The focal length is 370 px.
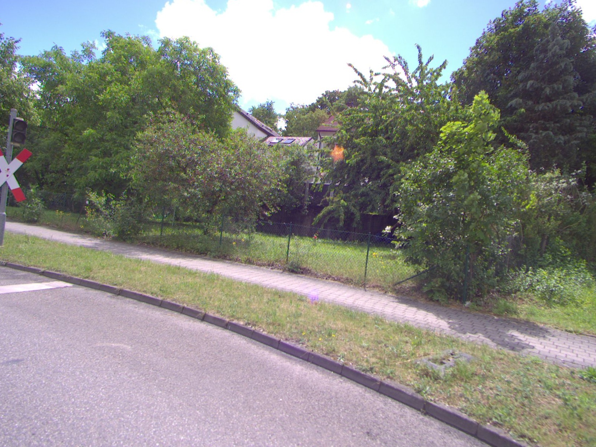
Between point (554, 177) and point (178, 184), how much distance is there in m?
13.7

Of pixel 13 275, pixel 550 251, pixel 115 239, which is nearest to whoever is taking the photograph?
pixel 13 275

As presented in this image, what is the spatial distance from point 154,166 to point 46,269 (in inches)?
219

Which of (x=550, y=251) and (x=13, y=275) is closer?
(x=13, y=275)

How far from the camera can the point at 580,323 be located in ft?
23.2

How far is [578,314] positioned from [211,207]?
10.6m

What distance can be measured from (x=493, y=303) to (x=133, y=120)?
1819 cm

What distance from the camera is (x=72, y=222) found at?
14.1 metres

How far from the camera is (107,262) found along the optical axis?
8350mm

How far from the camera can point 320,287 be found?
8.33 m

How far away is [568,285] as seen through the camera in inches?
356

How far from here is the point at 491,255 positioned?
8.97 m

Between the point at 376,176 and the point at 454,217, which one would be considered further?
the point at 376,176

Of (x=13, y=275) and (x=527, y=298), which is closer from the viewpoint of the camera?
(x=13, y=275)

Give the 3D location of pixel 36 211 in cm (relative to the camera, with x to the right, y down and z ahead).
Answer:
(-1023, -43, 1478)

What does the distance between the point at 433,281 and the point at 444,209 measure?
1751 millimetres

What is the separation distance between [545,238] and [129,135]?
705 inches

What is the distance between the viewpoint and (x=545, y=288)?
8.88 m

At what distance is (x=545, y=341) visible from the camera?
574 cm

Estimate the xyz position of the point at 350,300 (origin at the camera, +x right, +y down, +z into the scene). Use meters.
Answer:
(1.03, 1.46, 7.16)

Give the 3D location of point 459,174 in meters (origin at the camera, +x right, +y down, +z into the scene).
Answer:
(3.36, -0.98, 7.55)

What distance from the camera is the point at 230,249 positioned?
11.6 meters

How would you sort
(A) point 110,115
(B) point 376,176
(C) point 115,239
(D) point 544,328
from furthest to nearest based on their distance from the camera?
(B) point 376,176, (A) point 110,115, (C) point 115,239, (D) point 544,328
